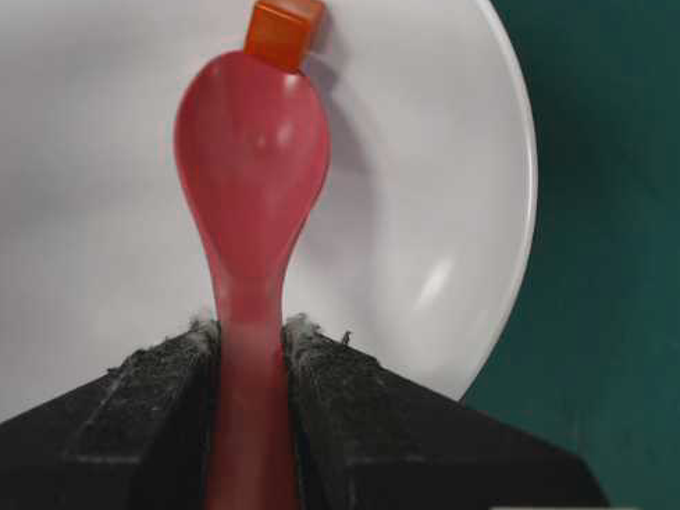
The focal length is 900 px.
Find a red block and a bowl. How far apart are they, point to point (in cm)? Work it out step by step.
Red block: at (287, 28), depth: about 21.4 cm
Bowl: at (31, 216), depth: about 24.2 cm
Difference in the image plane: about 7.9 cm
Depth difference = 24.2 - 21.4 = 2.8 cm
Total distance = sqrt(difference in the image plane^2 + depth difference^2) = sqrt(7.9^2 + 2.8^2) = 8.4 cm
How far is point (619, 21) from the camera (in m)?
0.26
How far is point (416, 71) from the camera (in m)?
0.22
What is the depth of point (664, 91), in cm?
26.2
